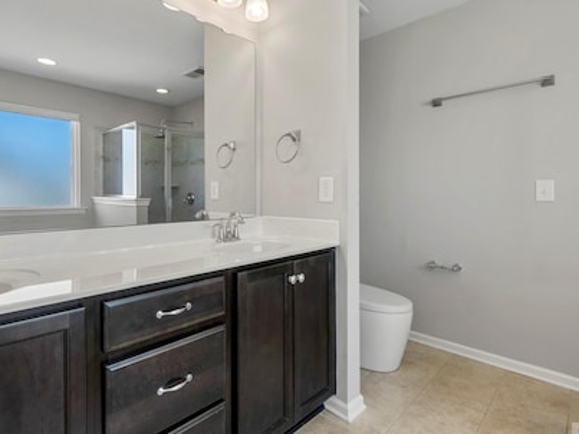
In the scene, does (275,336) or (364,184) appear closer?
(275,336)

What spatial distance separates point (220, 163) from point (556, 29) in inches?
80.4

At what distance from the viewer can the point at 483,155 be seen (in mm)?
2294

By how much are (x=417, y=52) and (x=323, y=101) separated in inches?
48.8

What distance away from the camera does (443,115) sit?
95.7 inches

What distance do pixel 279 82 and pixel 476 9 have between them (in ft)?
4.71

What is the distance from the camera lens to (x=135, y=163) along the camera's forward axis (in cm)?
152

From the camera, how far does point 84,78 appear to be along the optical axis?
1322mm

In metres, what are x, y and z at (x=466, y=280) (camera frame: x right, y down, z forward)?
(1.15, 0.41, 2.40)

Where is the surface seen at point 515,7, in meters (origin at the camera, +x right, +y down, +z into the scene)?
(1.35, -1.27, 2.14)

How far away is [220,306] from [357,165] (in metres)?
0.99

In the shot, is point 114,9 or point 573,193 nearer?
point 114,9

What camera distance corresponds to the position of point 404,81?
2576 millimetres

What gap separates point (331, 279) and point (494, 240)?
124cm

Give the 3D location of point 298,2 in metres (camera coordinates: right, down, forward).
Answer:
(0.04, -1.17, 1.80)

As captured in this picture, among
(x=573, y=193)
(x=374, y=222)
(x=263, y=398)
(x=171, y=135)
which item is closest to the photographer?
(x=263, y=398)

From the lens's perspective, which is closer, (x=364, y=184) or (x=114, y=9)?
(x=114, y=9)

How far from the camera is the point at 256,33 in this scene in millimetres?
1969

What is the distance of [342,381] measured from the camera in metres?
1.75

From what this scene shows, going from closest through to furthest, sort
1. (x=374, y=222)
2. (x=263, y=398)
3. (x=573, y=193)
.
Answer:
(x=263, y=398)
(x=573, y=193)
(x=374, y=222)

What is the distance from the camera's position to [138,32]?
1500mm

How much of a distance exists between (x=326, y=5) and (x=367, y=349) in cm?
195

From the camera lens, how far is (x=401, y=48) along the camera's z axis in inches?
101
